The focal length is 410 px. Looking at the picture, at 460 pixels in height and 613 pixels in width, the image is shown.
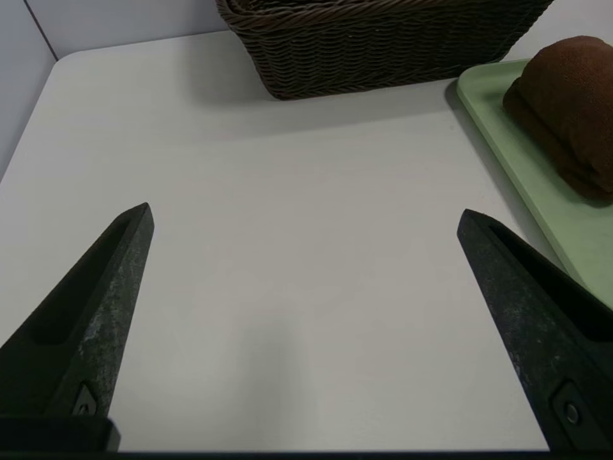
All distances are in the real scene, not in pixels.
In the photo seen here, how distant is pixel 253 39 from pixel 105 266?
0.290m

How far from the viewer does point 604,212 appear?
1.001ft

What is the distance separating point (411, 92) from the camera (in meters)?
0.400

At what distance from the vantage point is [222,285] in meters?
0.280

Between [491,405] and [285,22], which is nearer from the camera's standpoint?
[491,405]

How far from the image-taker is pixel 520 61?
1.305 ft

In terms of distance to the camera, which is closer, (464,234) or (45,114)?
(464,234)

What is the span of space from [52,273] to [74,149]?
0.462ft

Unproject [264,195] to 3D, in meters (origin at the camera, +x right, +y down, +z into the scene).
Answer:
(-0.034, -0.027, 0.329)

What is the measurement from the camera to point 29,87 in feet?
1.367

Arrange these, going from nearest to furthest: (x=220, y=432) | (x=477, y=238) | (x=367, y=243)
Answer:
(x=477, y=238)
(x=220, y=432)
(x=367, y=243)

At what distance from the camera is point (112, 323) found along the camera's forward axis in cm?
8.5

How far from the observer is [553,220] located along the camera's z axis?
30.2 centimetres

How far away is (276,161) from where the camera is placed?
1.154 ft

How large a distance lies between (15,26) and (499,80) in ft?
1.620

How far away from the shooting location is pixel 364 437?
0.223m

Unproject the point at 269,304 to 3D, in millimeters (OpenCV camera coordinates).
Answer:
(-25, 49, 271)

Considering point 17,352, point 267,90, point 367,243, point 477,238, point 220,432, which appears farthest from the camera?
point 267,90

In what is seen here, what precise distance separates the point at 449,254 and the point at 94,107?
37.1cm

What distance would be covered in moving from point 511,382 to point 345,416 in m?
0.094

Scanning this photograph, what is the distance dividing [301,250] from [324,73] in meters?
0.178

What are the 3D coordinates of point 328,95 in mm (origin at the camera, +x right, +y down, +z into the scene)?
(21, -131, 404)
